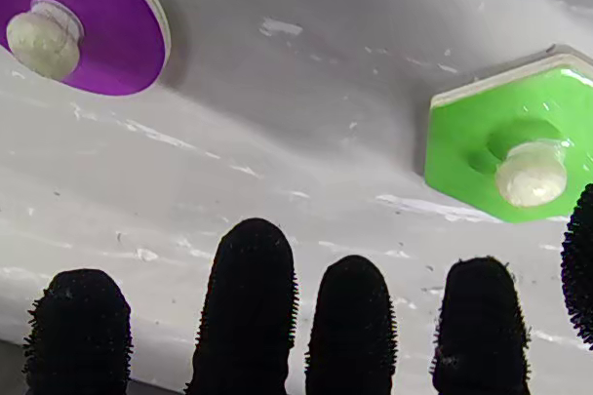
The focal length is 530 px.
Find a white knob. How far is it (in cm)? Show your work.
Location: (46, 29)
Opposite edges: (23, 63), (73, 14)
Span in pixels = √((73 - 23)² + (63 - 14)²) = 70 px
Actual span ≈ 1.4 cm
Distance = focal length × actual span / span in pixels = 530 × 1.4 / 70 = 10.6 cm
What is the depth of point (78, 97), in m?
0.133
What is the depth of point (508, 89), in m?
0.100
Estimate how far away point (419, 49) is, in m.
0.099
